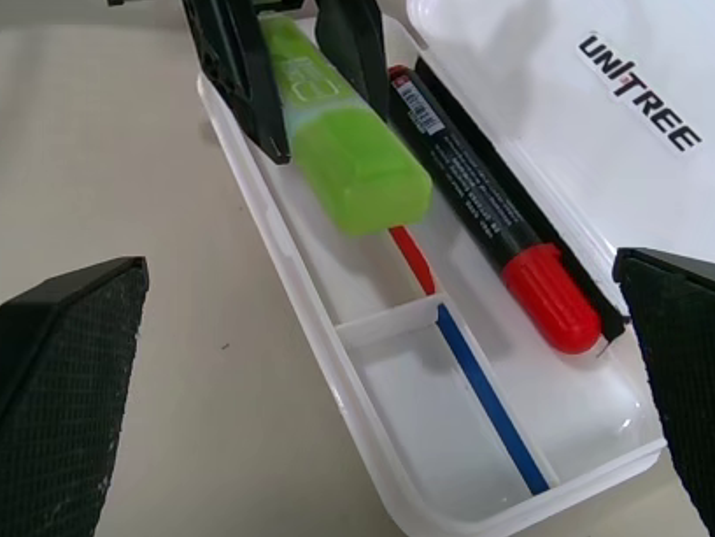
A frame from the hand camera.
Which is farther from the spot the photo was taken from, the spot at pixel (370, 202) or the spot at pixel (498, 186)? The spot at pixel (498, 186).
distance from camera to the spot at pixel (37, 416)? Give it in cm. 6.5 centimetres.
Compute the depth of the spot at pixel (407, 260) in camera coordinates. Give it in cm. 23.6 centimetres.
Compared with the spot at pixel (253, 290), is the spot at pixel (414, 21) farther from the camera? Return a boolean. True
